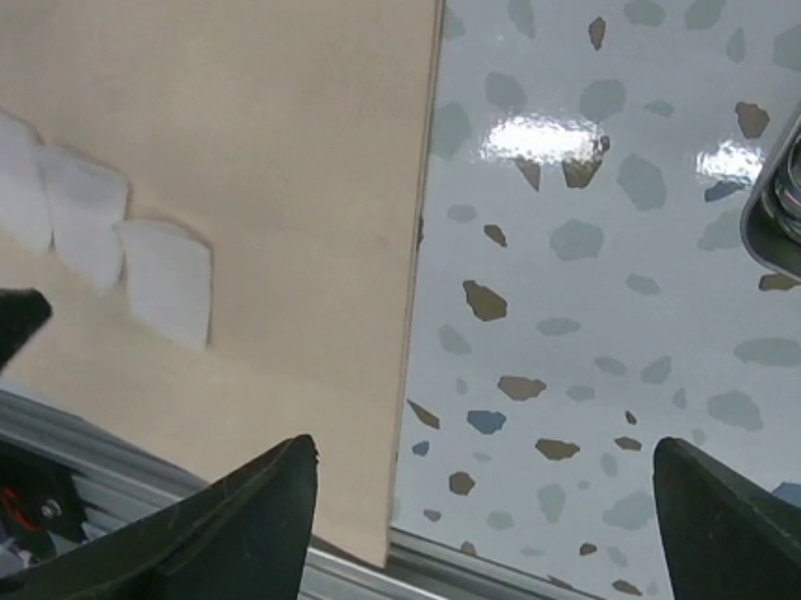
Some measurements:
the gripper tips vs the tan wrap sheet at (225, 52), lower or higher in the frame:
lower
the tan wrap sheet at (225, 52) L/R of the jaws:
left
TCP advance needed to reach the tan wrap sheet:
18.0 centimetres
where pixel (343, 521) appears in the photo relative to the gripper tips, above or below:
below
